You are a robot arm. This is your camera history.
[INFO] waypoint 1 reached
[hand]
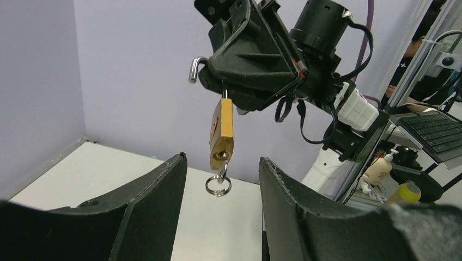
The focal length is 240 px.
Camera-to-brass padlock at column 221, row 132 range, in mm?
Its depth is about 132 mm.
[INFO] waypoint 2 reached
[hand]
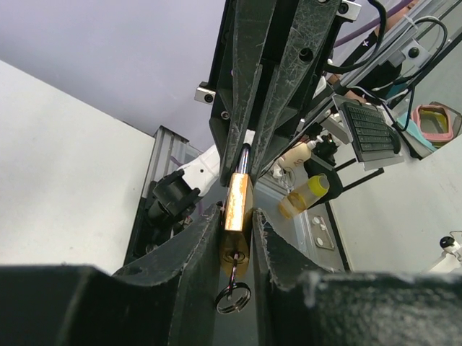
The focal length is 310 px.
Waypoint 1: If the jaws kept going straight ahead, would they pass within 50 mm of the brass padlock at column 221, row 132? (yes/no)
yes
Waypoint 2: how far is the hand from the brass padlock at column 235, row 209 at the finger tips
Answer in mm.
I'd put it at 24 mm.
